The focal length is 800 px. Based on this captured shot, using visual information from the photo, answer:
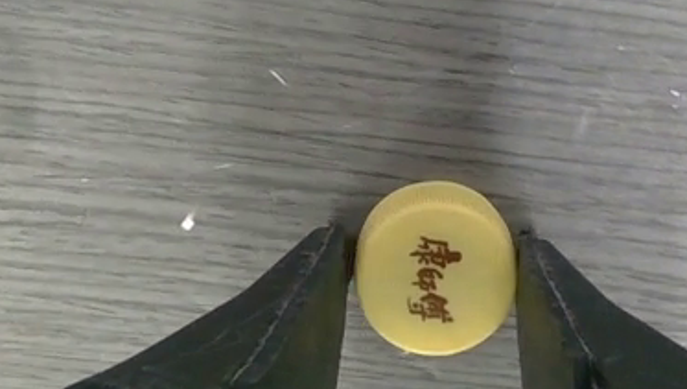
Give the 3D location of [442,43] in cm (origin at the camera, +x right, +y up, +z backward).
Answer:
(1.8, 2.7, -14.0)

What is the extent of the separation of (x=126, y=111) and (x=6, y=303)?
4.7 centimetres

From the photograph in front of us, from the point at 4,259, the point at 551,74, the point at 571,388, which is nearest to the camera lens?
the point at 571,388

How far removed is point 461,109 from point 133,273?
2.78 inches

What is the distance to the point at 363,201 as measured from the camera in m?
0.151

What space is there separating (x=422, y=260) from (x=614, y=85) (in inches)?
1.84

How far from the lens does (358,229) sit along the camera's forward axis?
6.00 inches

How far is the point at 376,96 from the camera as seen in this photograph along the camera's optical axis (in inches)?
5.68

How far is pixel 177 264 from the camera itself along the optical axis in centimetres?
15.8

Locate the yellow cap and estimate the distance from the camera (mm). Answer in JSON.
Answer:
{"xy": [435, 270], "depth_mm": 139}

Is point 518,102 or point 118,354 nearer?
point 518,102

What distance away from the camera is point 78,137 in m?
0.152

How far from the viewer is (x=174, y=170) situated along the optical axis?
0.153 metres

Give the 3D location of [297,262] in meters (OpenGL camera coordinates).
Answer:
(-0.007, -0.011, -0.127)

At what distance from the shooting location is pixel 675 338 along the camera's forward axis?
0.153 m

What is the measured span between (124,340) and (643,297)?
4.04 inches

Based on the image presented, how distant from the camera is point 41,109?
0.152m

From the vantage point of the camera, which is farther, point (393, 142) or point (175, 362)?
point (393, 142)
